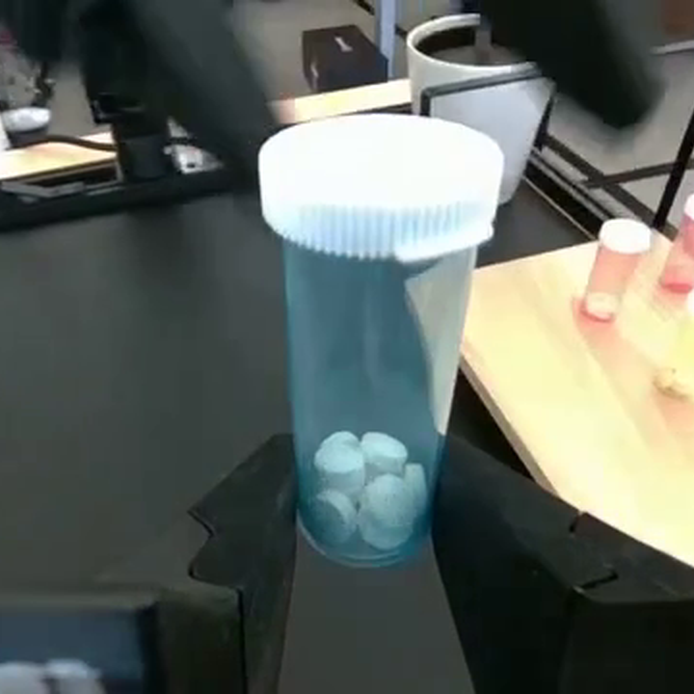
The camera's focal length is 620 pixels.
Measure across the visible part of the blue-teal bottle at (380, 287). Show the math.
Actual size ≈ 6.7 cm
Endpoints: (380, 114), (380, 565)
Apparent size = 565 − 114 = 451 px
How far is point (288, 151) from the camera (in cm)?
7.6
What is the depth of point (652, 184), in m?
2.115
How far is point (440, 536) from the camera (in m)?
0.094
